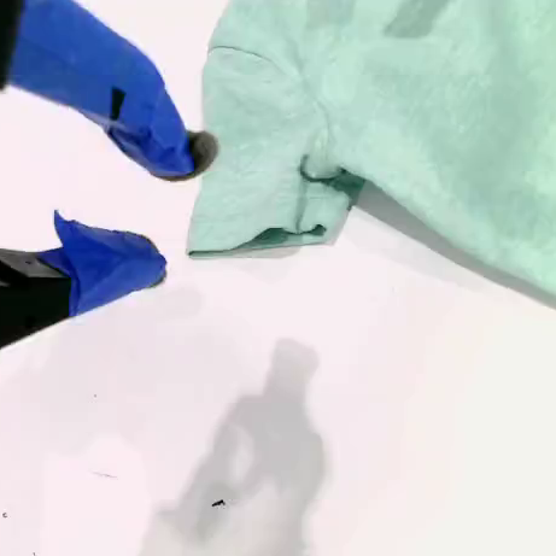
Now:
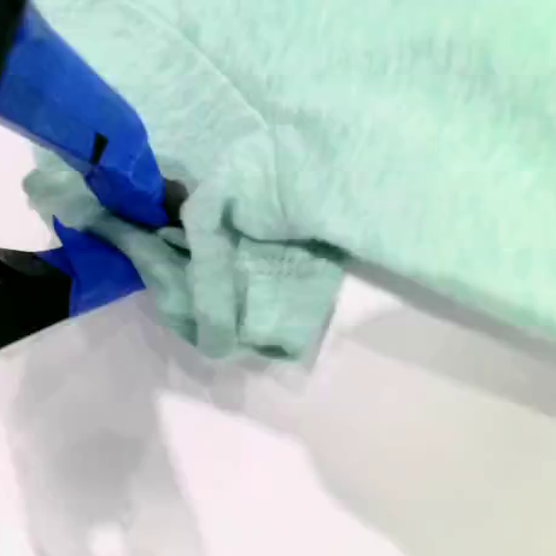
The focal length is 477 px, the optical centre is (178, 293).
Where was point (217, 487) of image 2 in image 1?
[211, 420]
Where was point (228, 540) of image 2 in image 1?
[212, 450]
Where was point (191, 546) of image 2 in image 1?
[190, 457]
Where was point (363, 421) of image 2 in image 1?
[290, 378]
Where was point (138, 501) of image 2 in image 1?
[163, 431]
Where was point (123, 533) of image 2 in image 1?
[150, 453]
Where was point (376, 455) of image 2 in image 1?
[294, 394]
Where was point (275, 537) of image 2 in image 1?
[238, 445]
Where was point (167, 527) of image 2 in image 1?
[178, 447]
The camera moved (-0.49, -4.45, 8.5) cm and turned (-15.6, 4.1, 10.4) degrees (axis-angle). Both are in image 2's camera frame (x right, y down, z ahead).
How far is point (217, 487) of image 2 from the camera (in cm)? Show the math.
Match in image 1: (211, 420)
Lens distortion: small
Corrected for the turn = (211, 420) rotated by (15.6, -4.1, -10.4) degrees = (186, 283)
Disparity in y = 283 - 487 = -204 px
Pixels from centre = 283 - 293 = -10 px
Depth = (focal length * move down - pixels from centre * move ahead) / disparity = (477 * (-4.45) - (-10) * 8.5) / (-204) = (-2122.65 - (-85)) / (-204) = -2037.65 / (-204) = 10.0 cm
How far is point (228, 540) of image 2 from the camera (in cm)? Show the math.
Match in image 1: (212, 450)
Lens distortion: small
Corrected for the turn = (212, 450) rotated by (15.6, -4.1, -10.4) degrees = (192, 310)
Disparity in y = 310 - 540 = -230 px
Pixels from centre = 310 - 293 = 17 px
Depth = (focal length * move down - pixels from centre * move ahead) / disparity = (477 * (-4.45) - 17 * 8.5) / (-230) = (-2122.65 - 144.5) / (-230) = -2267.15 / (-230) = 9.9 cm
